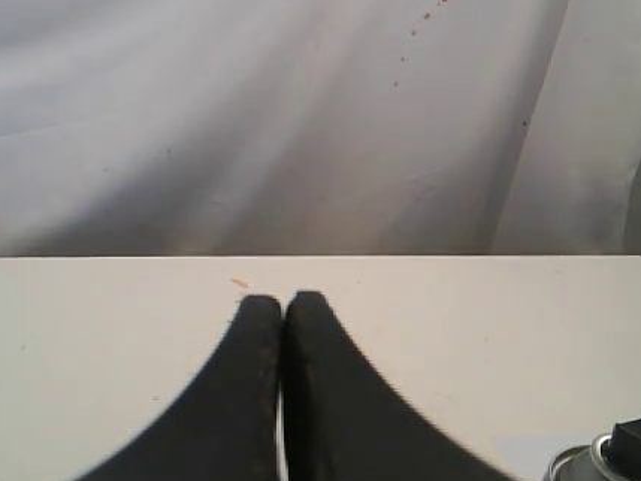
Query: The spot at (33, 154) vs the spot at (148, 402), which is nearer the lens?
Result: The spot at (148, 402)
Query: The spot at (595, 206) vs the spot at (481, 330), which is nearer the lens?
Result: The spot at (481, 330)
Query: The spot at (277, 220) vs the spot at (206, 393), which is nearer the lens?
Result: The spot at (206, 393)
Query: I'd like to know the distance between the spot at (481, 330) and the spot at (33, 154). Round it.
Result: 0.52 metres
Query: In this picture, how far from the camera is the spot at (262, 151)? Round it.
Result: 0.87 metres
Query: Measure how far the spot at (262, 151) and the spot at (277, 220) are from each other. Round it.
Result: 0.10 metres
